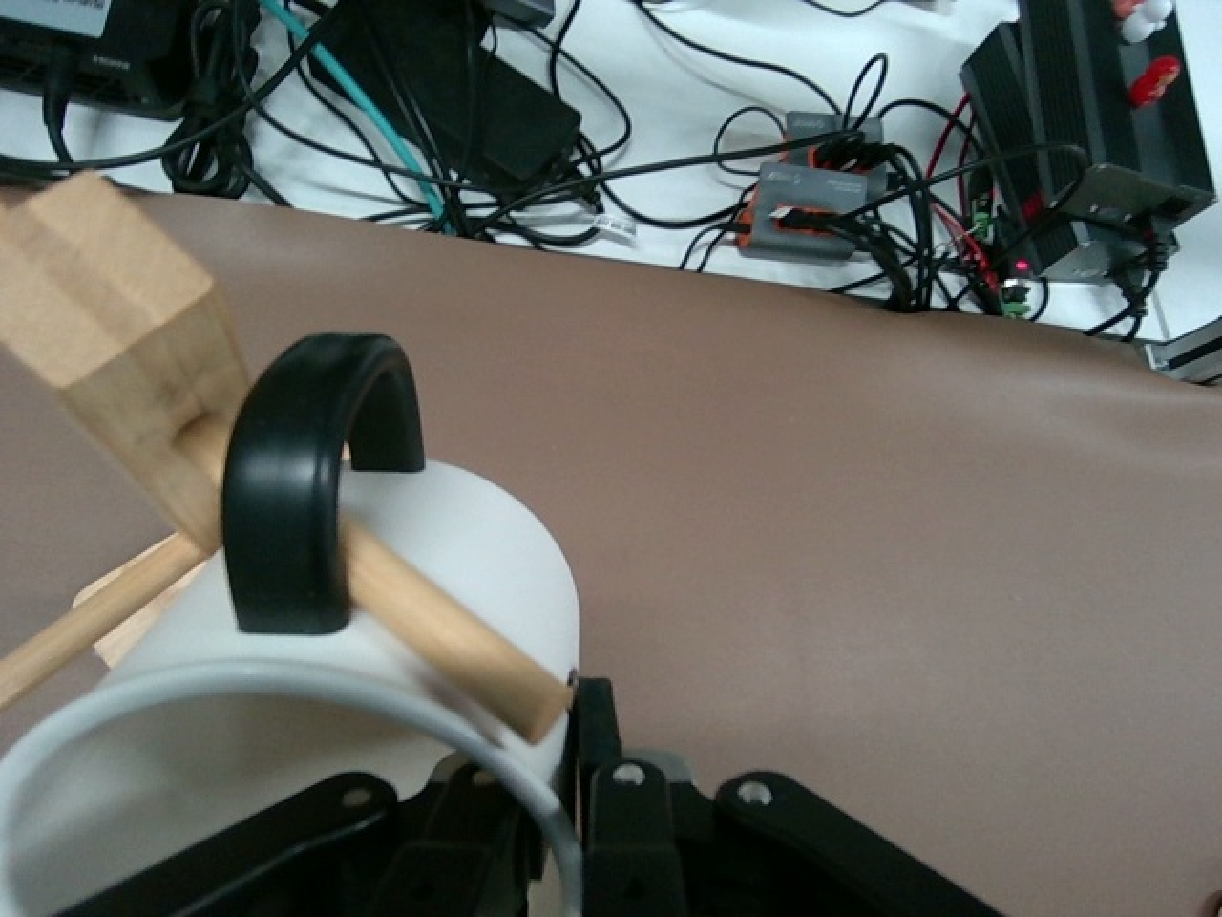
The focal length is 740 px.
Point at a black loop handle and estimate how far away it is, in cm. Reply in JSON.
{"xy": [337, 390], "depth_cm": 10.6}
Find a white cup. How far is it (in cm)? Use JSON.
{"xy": [214, 721], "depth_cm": 15.6}
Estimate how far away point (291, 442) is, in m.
0.10
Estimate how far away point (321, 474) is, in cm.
9.8
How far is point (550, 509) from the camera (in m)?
0.47
